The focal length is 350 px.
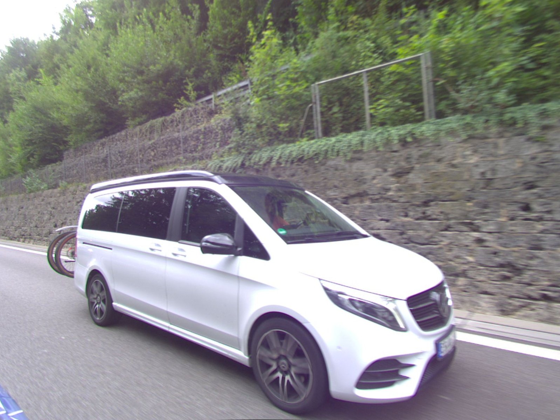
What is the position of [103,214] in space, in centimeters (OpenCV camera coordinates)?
(-239, 5, 462)

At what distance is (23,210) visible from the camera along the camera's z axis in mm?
19962

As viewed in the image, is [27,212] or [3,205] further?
[3,205]

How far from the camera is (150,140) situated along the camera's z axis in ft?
48.2

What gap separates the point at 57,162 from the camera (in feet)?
76.7

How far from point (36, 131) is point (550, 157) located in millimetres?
25741

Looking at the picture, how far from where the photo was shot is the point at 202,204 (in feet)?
19.5

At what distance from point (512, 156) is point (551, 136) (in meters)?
0.49

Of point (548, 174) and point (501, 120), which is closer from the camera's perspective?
point (548, 174)

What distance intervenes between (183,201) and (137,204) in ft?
4.10

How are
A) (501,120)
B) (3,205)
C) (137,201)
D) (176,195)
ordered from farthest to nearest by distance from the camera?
(3,205) → (501,120) → (176,195) → (137,201)

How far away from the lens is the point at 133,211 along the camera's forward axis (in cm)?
414

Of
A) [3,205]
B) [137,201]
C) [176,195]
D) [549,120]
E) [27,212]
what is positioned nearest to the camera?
[137,201]

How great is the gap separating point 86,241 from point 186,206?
1.49 m

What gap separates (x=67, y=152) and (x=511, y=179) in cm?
2284

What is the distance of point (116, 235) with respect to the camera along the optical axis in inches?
176

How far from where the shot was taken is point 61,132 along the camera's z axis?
917 inches

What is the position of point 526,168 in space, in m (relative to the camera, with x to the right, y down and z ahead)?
(3.45, -0.57, 5.07)

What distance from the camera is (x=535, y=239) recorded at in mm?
4789

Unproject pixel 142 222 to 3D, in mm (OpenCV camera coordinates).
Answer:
(-1625, 146, 4031)

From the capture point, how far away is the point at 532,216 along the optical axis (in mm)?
4832

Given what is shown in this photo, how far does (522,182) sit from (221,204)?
14.0ft
